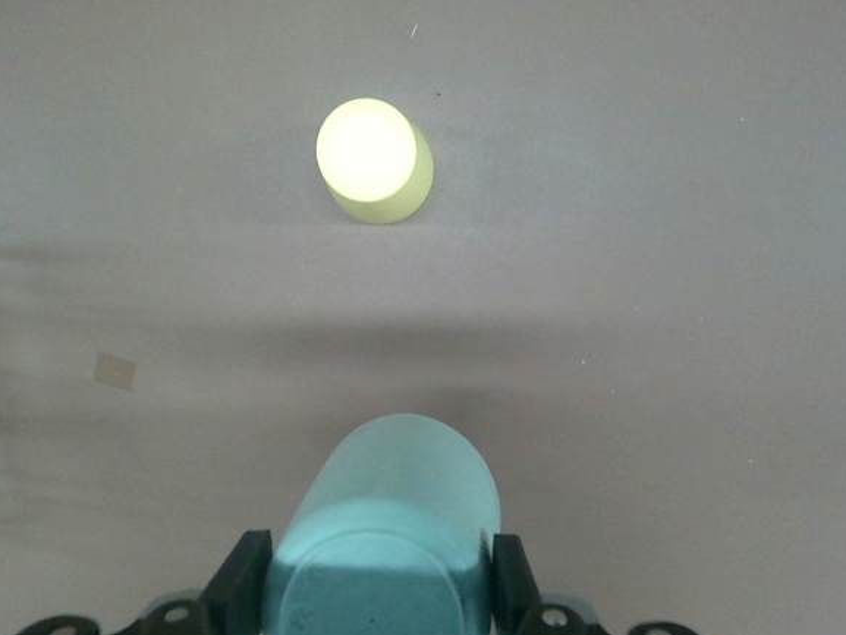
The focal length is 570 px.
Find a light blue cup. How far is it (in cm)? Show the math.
Position in the image: (379, 600)
Edge pixels: (275, 550), (487, 571)
Size in the image = √((487 − 275)² + (571 − 550)²) = 213 px
Physical size ≈ 5.1 cm
Distance from the camera = focal length × physical size / size in the image = 570 × 5.1 / 213 = 13.6 cm
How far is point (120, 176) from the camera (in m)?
0.401
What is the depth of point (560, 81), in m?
0.384
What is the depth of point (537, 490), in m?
0.441
